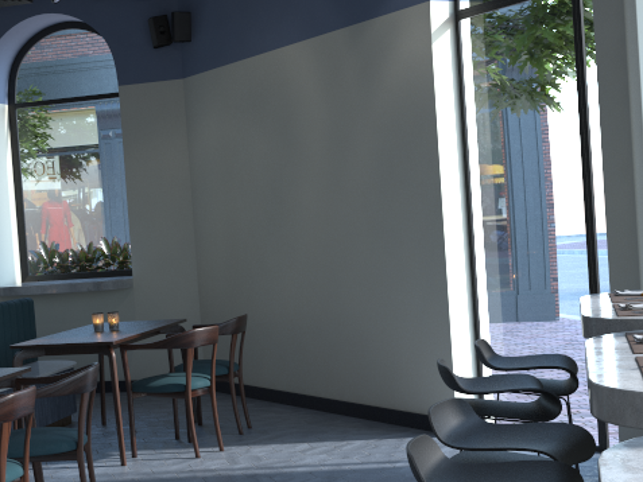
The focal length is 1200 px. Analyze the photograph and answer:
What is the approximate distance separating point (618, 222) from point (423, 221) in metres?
1.57

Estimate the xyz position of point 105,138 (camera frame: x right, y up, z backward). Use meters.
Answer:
(-1.98, 0.95, -10.88)

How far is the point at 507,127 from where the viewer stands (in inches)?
286

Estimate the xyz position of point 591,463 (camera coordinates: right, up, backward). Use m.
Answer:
(1.42, -1.19, -6.50)

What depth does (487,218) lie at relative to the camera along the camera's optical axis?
7.45 meters

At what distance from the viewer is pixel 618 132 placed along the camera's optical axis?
6285mm

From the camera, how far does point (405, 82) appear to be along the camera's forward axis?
7691mm

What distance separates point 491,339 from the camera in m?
7.50

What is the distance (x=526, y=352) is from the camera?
7.25m

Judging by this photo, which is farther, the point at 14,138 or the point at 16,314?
the point at 14,138

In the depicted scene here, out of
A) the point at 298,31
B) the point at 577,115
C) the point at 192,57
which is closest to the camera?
the point at 577,115

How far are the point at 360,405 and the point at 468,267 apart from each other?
1375mm

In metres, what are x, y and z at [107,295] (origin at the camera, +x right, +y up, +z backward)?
(-1.89, -0.48, -10.40)

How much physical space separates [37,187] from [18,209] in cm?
28

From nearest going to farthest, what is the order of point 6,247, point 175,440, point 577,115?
point 577,115 < point 175,440 < point 6,247

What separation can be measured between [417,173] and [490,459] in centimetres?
435

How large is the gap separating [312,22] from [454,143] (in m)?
1.62

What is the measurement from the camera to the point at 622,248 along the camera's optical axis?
6310mm

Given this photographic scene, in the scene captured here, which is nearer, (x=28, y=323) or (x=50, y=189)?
(x=28, y=323)

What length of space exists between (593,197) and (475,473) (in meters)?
3.97

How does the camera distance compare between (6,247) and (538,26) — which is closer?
(538,26)

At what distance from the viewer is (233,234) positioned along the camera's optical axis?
965 cm

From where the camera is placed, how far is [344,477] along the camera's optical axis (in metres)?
6.47
